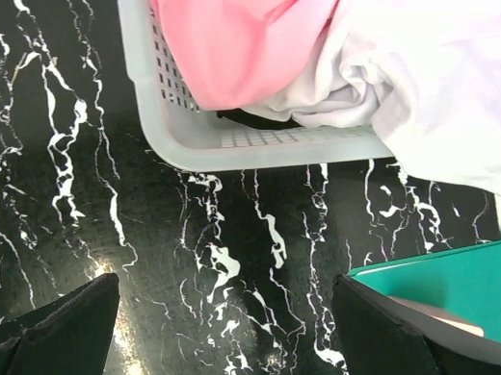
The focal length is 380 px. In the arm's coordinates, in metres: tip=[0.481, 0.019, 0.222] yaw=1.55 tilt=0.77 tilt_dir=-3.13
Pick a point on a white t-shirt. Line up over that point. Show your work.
White t-shirt: at (435, 87)
Where the gripper would land: (232, 233)
Offset right in the image ≈ 0.128 m
Offset up in the image ≈ 0.101 m
Image right, in the arm's axes = (cos(yaw), sin(yaw)) = (cos(1.55), sin(1.55)) = (0.021, 1.000)
Image up, in the arm's axes = (-sin(yaw), cos(yaw)) = (-1.000, 0.021)
Move = offset right · image right + offset up · image up = 0.128 · (0.021, 1.000) + 0.101 · (-1.000, 0.021) = (-0.098, 0.130) m
Target = tip + move = (0.481, 0.019) + (-0.098, 0.130) = (0.383, 0.149) m
Distance to move = √((-0.098)² + 0.130²) = 0.163 m
Lined up already (within 0.02 m)? 0.163 ≥ 0.02, so no
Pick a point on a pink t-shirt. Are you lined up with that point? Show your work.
Pink t-shirt: at (242, 49)
Where the gripper would land: (232, 233)
Offset right in the image ≈ 0.009 m
Offset up in the image ≈ 0.138 m
Image right, in the arm's axes = (cos(yaw), sin(yaw)) = (cos(1.55), sin(1.55)) = (0.021, 1.000)
Image up, in the arm's axes = (-sin(yaw), cos(yaw)) = (-1.000, 0.021)
Move = offset right · image right + offset up · image up = 0.009 · (0.021, 1.000) + 0.138 · (-1.000, 0.021) = (-0.138, 0.012) m
Target = tip + move = (0.481, 0.019) + (-0.138, 0.012) = (0.343, 0.031) m
Distance to move = √((-0.138)² + 0.012²) = 0.139 m
Lined up (within 0.02 m)? 0.139 ≥ 0.02, so no
